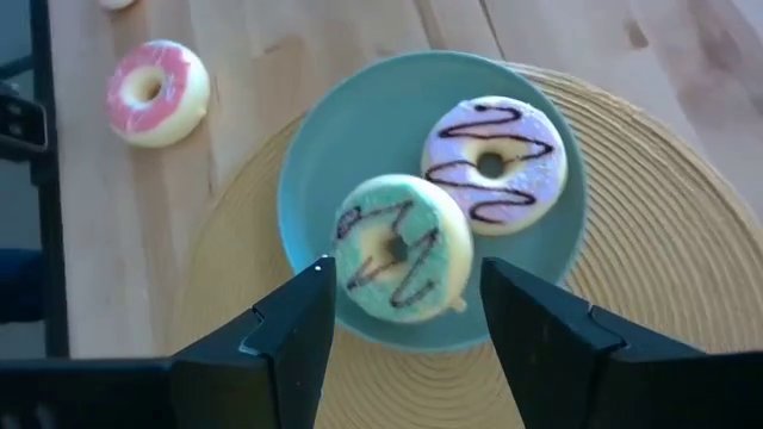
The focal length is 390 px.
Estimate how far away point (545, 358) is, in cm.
7.7
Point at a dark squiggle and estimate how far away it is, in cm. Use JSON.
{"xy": [353, 216], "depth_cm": 21.7}
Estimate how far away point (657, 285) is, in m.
0.22
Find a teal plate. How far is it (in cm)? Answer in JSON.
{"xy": [359, 142], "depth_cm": 26.4}
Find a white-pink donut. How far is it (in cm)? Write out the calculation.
Position in the image: (494, 125)
Endpoints: (452, 109), (545, 212)
Span in pixels = √((545 - 452)² + (212 - 109)²) = 139 px
Actual span ≈ 7.9 cm
Distance from the camera = focal length · actual span / span in pixels = 390 · 7.9 / 139 = 22.2 cm
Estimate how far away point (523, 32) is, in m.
0.27
